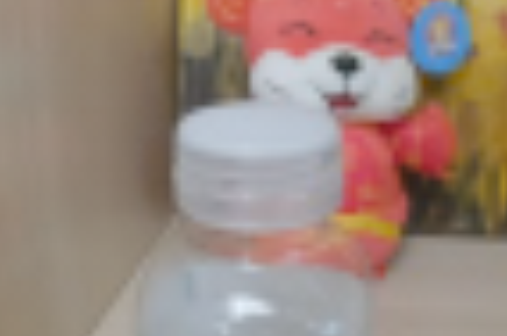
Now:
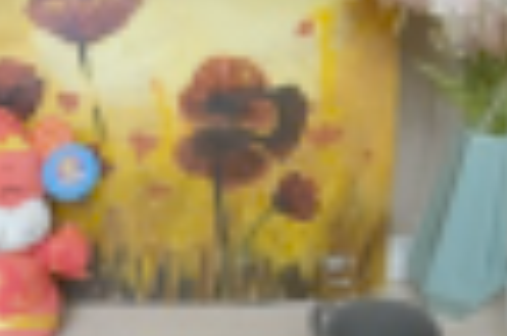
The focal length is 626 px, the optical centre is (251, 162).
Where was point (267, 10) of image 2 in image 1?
out of view
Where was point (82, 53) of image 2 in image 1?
out of view
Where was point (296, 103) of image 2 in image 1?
out of view
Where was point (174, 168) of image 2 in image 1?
out of view
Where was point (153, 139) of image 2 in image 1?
out of view
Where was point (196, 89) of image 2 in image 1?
out of view
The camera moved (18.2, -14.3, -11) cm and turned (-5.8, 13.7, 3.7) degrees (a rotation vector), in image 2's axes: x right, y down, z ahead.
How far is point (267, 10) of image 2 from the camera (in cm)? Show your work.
Match in image 1: out of view, so can't triangulate
Depth by eye ~ 55.6 cm
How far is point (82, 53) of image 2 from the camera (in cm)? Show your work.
Match in image 1: out of view, so can't triangulate
Depth by eye ~ 55.3 cm
